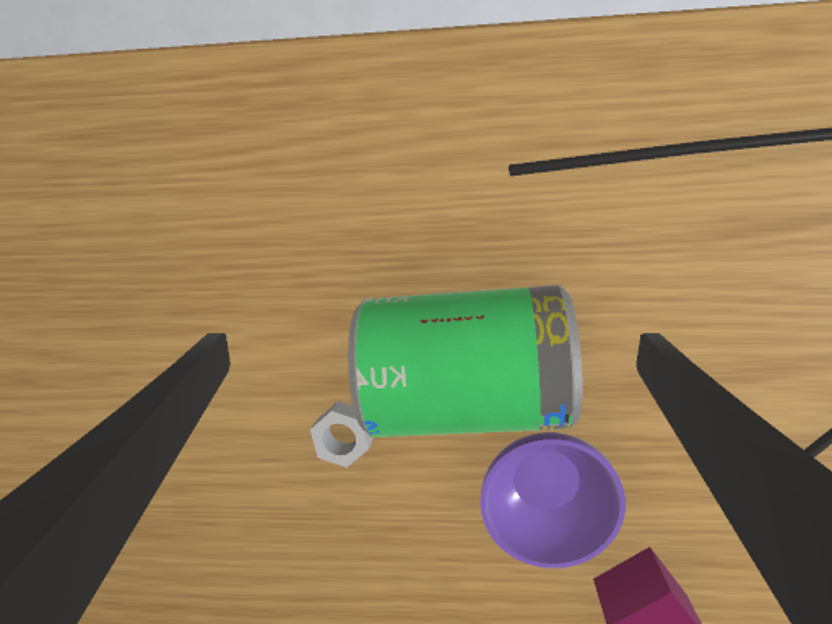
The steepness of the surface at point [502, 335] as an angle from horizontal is 35°.
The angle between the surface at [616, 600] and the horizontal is 90°.
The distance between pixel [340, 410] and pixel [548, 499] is 0.139 metres.
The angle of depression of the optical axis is 76°.
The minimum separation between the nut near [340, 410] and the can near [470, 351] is 0.014 metres.
